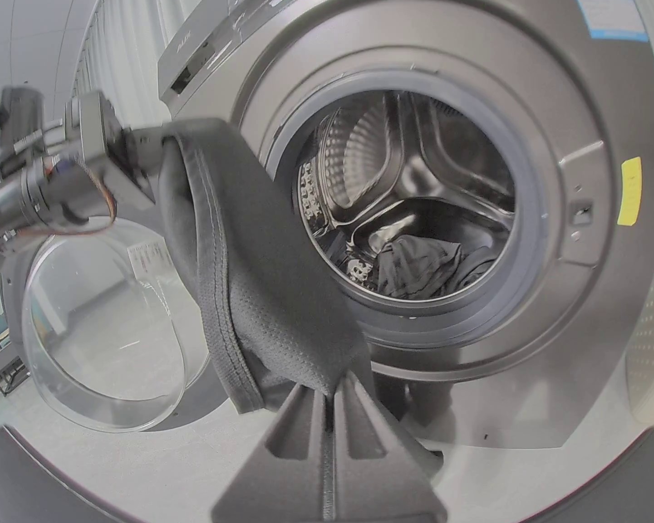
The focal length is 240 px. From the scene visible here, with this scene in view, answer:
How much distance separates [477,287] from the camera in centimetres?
28.2

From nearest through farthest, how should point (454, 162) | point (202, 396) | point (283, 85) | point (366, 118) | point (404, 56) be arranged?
point (404, 56), point (283, 85), point (202, 396), point (454, 162), point (366, 118)

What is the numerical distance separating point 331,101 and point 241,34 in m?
0.14

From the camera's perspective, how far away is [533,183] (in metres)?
0.15

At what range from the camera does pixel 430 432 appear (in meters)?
0.38

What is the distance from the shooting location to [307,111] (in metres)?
0.21

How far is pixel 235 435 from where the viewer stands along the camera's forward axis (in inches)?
21.57

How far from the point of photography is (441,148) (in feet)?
1.32

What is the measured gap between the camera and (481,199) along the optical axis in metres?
0.42

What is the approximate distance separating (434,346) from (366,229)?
0.38 m

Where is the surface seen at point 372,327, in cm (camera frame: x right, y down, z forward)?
(6.6, 9.5, 33.1)

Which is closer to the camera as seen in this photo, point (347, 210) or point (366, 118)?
point (366, 118)

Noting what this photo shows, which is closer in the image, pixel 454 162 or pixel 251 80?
pixel 251 80

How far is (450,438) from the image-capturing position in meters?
0.36

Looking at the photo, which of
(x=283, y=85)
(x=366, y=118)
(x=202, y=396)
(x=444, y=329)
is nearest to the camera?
(x=283, y=85)

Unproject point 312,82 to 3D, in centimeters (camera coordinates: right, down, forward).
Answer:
(-1.5, -18.0, 19.9)

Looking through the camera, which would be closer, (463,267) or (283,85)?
(283,85)

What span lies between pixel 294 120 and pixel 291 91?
0.03m

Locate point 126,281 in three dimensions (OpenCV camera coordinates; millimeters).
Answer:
(-280, 32, 268)

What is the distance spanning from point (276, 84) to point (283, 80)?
10 mm

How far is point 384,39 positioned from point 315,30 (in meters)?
0.07

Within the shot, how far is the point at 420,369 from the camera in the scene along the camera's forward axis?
0.31m

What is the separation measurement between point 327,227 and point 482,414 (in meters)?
0.53
